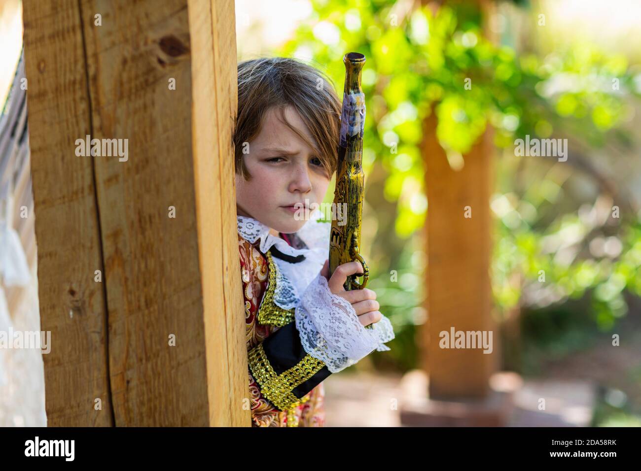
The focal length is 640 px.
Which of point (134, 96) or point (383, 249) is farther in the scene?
point (383, 249)

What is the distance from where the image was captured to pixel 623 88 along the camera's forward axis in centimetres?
278

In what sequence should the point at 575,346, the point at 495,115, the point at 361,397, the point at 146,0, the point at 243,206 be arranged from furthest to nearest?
1. the point at 575,346
2. the point at 361,397
3. the point at 495,115
4. the point at 243,206
5. the point at 146,0

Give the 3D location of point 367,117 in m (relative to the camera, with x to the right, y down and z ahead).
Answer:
(0.18, -0.46, 2.52)

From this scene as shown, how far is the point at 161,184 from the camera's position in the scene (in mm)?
738

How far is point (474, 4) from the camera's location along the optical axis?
258 centimetres

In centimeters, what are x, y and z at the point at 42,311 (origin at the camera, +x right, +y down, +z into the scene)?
(-34, 9, 78)

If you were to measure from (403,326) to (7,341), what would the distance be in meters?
3.46

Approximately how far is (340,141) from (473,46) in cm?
180

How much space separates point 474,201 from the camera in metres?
2.92

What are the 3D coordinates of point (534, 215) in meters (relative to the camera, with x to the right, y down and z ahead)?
(1.72, -0.16, 5.18)

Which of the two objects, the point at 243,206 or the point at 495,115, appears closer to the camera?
the point at 243,206

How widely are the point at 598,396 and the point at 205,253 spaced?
3.84 m

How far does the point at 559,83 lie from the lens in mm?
2812

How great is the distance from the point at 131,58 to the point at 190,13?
0.28 ft

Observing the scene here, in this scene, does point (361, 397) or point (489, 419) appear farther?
point (361, 397)

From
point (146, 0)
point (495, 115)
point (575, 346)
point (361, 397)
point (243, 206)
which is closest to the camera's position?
point (146, 0)

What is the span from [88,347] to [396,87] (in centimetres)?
191

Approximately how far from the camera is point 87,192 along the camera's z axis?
0.76 m

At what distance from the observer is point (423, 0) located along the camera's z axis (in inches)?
104

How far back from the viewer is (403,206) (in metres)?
3.20

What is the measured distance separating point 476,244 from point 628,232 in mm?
1367

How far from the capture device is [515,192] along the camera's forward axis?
525cm
